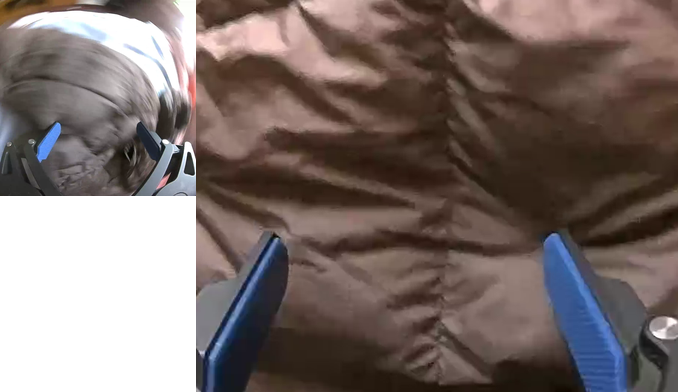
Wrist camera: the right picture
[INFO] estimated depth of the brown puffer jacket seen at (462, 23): 124 millimetres
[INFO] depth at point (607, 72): 110 millimetres
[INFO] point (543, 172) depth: 126 millimetres
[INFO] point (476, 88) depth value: 126 millimetres
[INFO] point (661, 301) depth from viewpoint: 116 millimetres
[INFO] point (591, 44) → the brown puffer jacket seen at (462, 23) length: 38 millimetres
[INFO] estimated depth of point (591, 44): 109 millimetres
